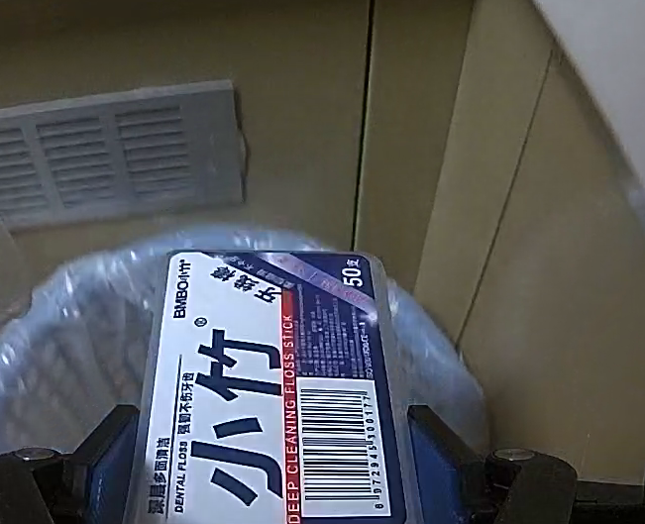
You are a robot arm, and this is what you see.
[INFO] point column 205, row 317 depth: 14.1 cm
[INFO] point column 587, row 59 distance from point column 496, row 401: 20.1 cm
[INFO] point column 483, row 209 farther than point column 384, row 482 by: 20.6 cm
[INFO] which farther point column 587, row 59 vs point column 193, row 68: point column 193, row 68
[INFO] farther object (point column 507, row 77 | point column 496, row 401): point column 496, row 401
